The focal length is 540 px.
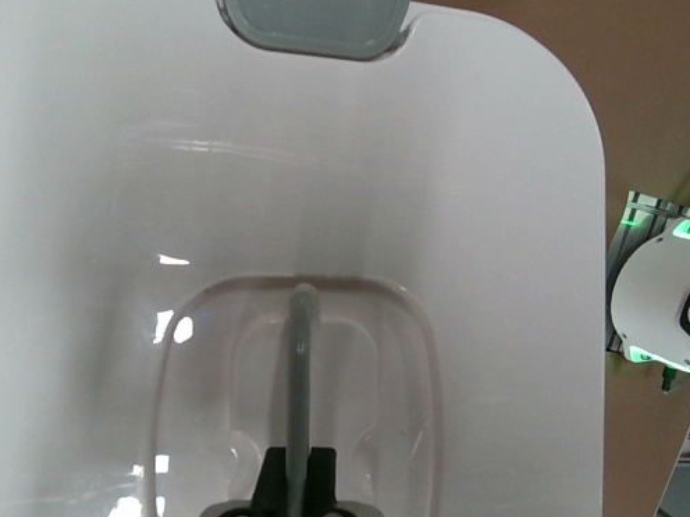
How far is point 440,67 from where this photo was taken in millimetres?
178

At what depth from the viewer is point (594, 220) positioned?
18.6 cm

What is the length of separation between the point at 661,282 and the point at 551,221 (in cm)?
50.1

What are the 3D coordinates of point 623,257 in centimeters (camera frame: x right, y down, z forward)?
(33.8, -0.1, 65.8)

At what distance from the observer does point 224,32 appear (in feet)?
0.54

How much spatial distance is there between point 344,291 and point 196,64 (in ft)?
0.30

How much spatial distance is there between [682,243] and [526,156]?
0.54m

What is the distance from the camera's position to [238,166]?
181mm

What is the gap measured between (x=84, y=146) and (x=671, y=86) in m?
0.65

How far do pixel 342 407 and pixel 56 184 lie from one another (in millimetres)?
121

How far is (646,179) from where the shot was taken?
2.084 feet

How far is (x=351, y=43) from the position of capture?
172 millimetres

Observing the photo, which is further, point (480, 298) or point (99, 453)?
point (480, 298)

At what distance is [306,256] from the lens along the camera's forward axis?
0.19m

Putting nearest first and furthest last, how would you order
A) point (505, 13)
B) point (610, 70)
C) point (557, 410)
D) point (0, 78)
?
point (0, 78)
point (557, 410)
point (505, 13)
point (610, 70)

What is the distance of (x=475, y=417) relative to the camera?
197 millimetres

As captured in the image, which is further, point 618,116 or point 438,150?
point 618,116

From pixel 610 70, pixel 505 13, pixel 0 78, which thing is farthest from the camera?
pixel 610 70

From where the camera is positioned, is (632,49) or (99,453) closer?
(99,453)

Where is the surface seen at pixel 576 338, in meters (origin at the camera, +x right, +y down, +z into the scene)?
(0.083, 0.029, 0.193)

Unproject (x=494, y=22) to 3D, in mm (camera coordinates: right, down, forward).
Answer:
(48, -75, 174)

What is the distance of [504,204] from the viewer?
7.49 inches

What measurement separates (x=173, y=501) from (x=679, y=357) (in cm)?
60.9
